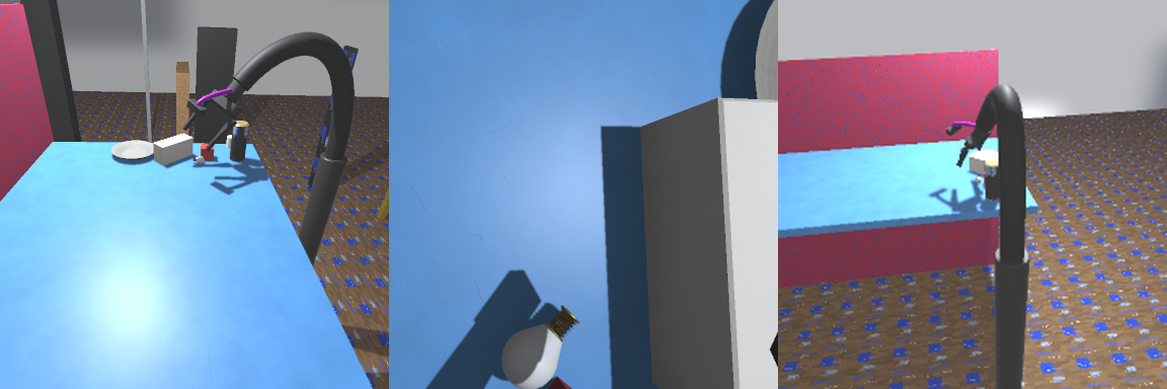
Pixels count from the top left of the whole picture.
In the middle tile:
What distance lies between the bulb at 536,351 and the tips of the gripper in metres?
0.083 meters
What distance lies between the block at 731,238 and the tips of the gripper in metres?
0.085 meters
